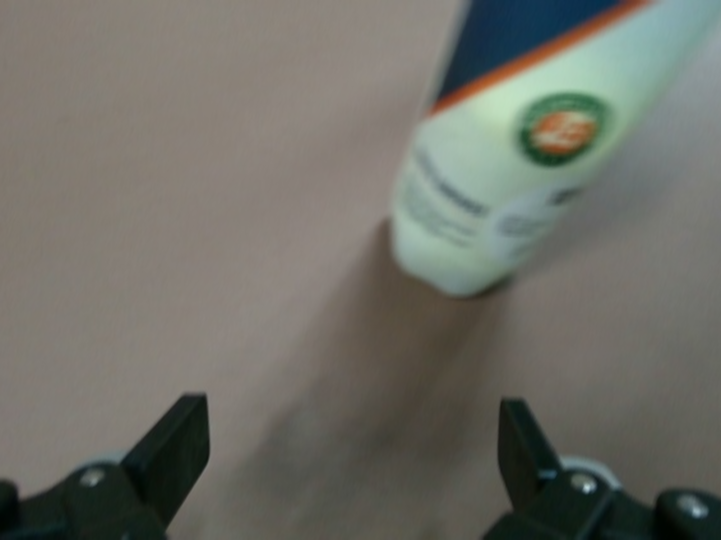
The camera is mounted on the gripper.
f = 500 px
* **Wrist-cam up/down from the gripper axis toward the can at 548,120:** Up.
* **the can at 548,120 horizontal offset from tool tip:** Right by 2.4 in.
